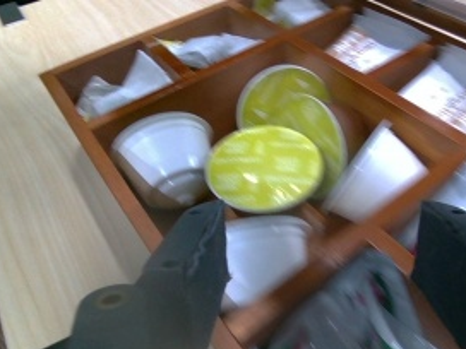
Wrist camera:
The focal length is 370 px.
Operator: How wide does the round yellow-green foil-topped coffee capsule seen at (266,159) measure?
Robot: 2.1 in.
